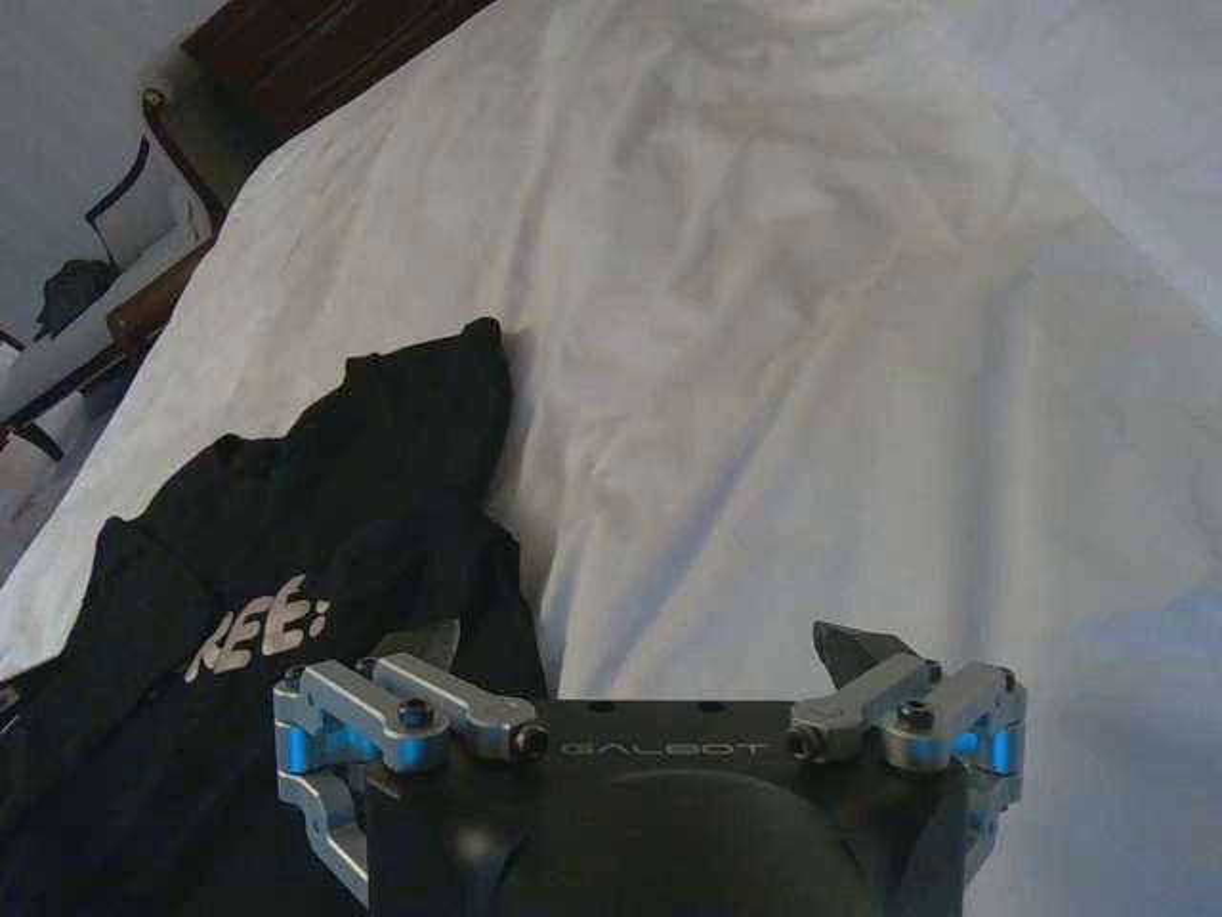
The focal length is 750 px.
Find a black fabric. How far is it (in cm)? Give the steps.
Location: (83, 281)
Edges: (38, 323), (100, 261)
Apparent span = sqrt((100 - 38)^2 + (323 - 261)^2) = 88 px
Actual span: about 43.0 cm
Depth = focal length * actual span / apparent span = 750 * 43.0 / 88 = 366.5 cm
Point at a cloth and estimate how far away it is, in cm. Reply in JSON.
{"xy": [846, 367], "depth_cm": 34.2}
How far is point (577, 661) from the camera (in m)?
0.333
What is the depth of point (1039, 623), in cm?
23.8
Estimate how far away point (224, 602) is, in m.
0.525
